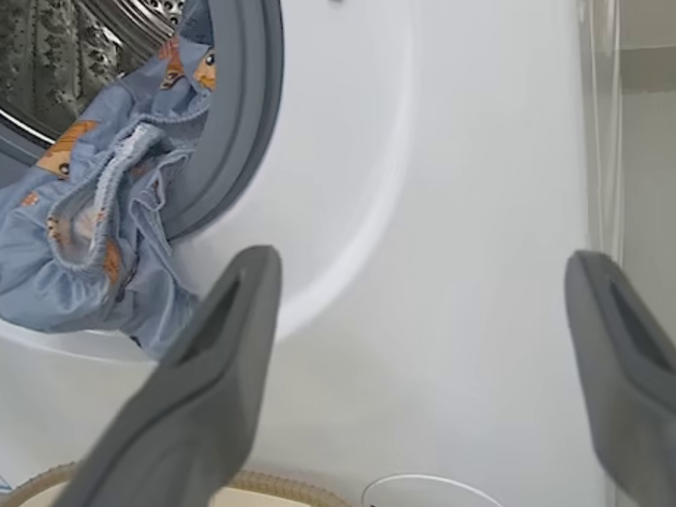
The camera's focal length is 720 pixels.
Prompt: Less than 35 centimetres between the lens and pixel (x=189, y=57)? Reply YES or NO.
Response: NO

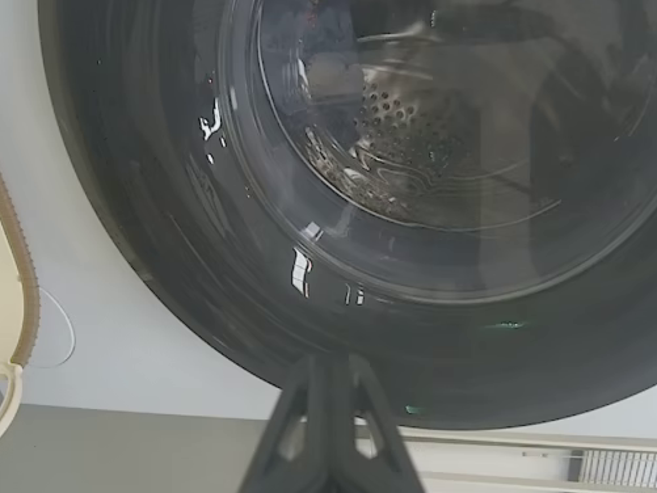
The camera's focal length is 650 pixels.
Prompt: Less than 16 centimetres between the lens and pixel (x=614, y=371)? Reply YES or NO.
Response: NO

